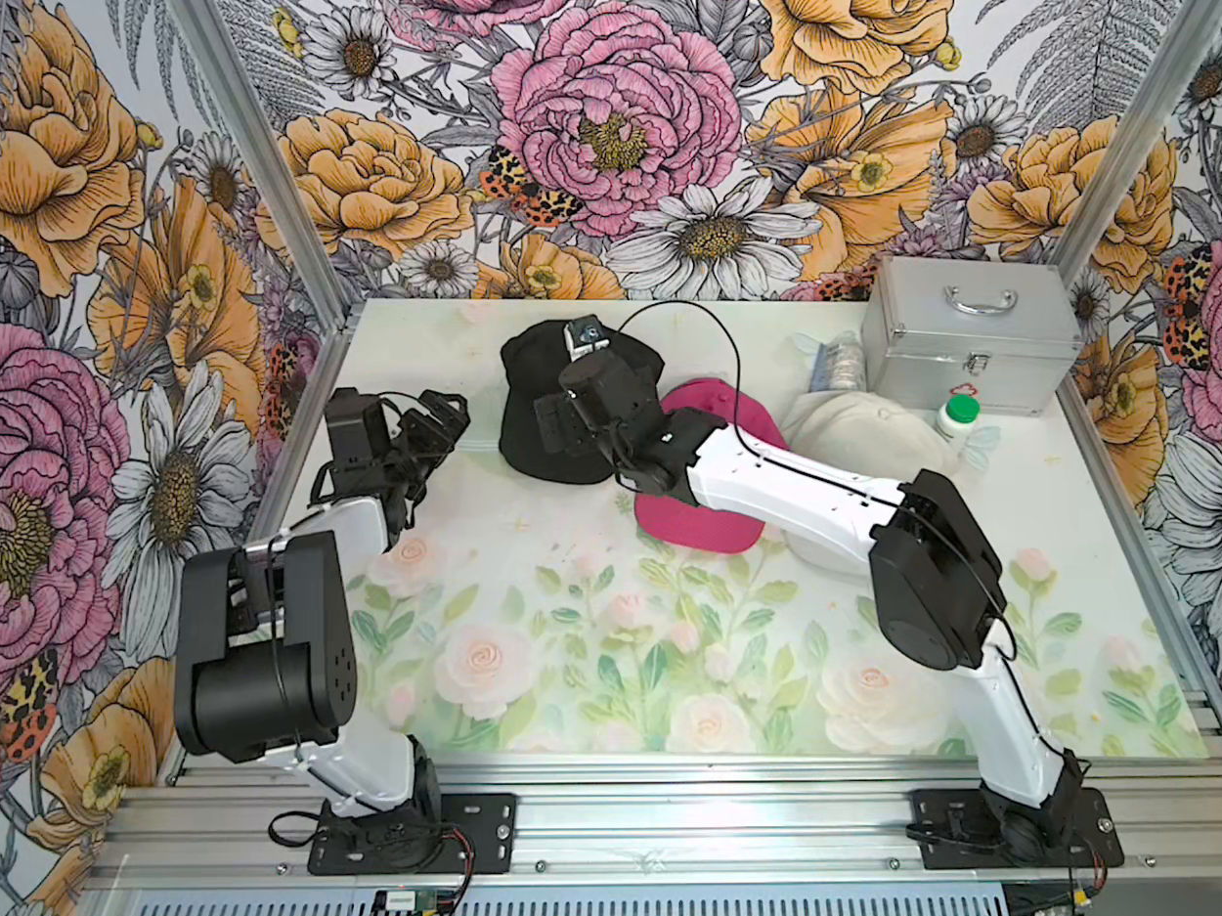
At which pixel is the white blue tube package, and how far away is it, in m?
(840, 365), 1.135 m
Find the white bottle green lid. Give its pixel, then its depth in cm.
(960, 414), 98.2 cm
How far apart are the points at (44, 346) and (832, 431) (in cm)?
83.1
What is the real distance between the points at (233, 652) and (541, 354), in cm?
59.5
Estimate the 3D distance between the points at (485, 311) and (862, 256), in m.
0.626
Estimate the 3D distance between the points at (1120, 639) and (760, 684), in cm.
43.9
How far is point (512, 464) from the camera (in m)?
1.012
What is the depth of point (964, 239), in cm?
118.4
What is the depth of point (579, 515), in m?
0.996
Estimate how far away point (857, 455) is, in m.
0.905
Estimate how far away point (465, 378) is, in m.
1.144
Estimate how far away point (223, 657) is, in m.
0.469
